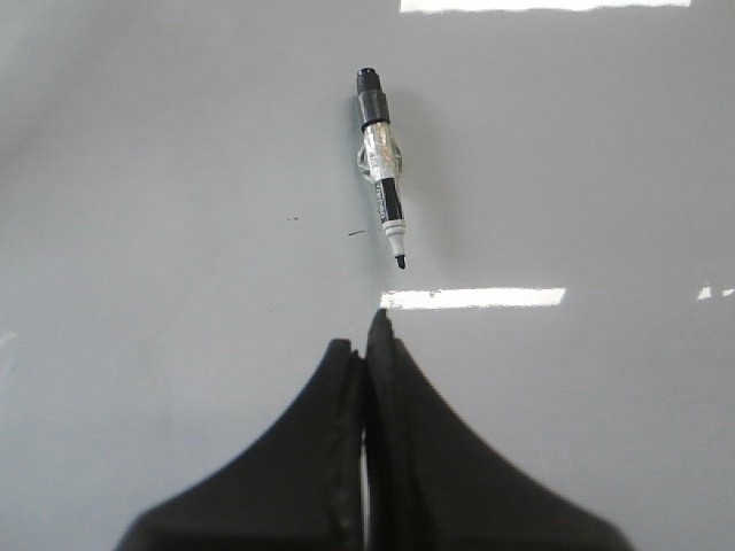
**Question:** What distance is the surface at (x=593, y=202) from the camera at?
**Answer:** 0.384 metres

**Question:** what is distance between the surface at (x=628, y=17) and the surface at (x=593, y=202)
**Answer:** 0.141 metres

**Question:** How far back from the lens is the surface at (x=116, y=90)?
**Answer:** 0.389 metres

